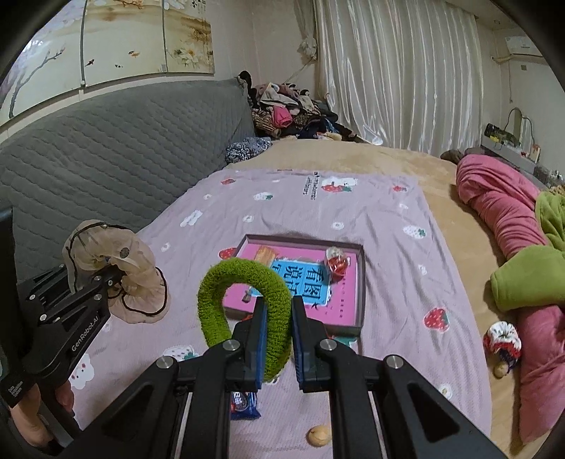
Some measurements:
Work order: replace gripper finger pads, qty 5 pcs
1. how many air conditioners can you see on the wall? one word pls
One
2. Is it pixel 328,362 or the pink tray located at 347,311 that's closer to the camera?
Pixel 328,362.
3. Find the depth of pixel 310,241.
54.5 centimetres.
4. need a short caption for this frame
Gripper above a bed
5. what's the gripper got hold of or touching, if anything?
a curved fuzzy green strip
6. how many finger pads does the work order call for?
5 pcs
